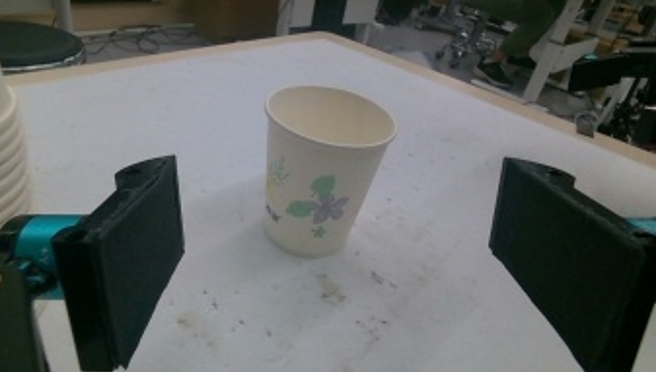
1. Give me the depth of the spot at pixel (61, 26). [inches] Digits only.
63.6
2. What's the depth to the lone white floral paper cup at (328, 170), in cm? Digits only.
20.6
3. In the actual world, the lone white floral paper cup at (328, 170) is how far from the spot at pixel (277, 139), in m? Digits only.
0.030
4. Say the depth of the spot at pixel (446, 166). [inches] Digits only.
15.0
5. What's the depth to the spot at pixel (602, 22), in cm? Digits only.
296.4
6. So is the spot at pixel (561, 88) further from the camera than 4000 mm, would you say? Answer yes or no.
No.
